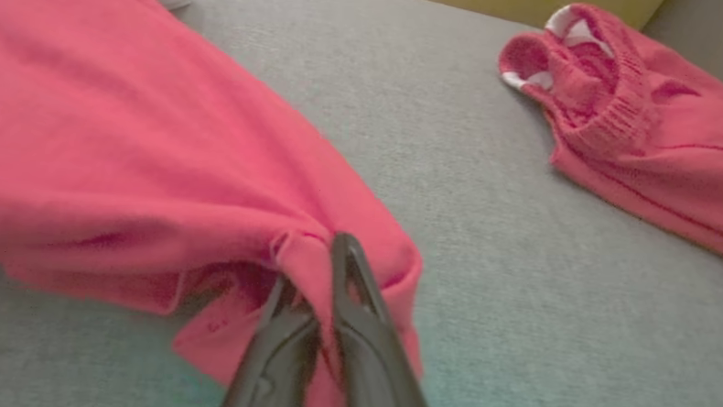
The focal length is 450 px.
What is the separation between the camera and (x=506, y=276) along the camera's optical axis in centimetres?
18.2

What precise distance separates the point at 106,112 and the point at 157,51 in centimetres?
2.8

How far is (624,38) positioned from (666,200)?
10.1cm

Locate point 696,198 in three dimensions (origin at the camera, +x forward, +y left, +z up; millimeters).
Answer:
(226, -159, 2)

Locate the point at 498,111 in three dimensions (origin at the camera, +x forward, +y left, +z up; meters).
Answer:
(0.266, -0.077, 0.052)

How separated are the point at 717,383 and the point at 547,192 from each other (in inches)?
3.93

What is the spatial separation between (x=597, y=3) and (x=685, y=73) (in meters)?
0.275

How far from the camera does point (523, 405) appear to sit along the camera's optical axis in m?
0.148

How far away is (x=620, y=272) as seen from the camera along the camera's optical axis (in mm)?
203

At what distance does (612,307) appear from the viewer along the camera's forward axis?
0.189m

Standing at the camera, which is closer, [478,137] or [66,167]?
[66,167]

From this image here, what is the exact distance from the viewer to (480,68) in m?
0.300

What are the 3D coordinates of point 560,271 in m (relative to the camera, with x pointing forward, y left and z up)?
(0.192, -0.081, -0.028)

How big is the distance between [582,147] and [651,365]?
10.2 cm

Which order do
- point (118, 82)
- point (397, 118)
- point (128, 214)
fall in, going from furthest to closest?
1. point (397, 118)
2. point (118, 82)
3. point (128, 214)

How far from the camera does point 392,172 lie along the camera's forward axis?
0.201m

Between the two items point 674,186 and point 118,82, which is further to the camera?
point 674,186

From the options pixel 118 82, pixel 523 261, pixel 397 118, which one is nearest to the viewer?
pixel 118 82

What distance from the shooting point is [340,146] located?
7.93 inches

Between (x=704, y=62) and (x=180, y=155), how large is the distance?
1.966 ft

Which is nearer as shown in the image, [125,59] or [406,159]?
[125,59]

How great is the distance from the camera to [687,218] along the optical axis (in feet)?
0.754

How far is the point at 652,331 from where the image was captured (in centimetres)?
18.7
